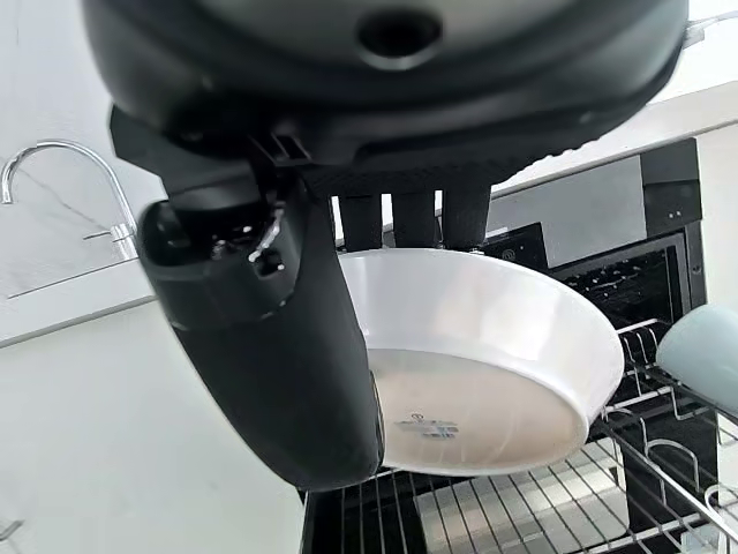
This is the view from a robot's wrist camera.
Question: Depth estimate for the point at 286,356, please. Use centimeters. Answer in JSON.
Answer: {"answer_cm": 7.0}

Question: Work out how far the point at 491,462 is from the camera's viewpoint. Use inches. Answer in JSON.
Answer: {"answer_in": 8.4}

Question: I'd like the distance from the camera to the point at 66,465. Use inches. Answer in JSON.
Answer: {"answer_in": 17.2}

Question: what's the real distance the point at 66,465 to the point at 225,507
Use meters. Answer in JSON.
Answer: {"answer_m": 0.205}

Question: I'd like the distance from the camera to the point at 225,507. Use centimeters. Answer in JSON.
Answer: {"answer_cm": 45.1}

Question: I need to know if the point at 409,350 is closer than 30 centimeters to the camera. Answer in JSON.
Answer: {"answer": true}

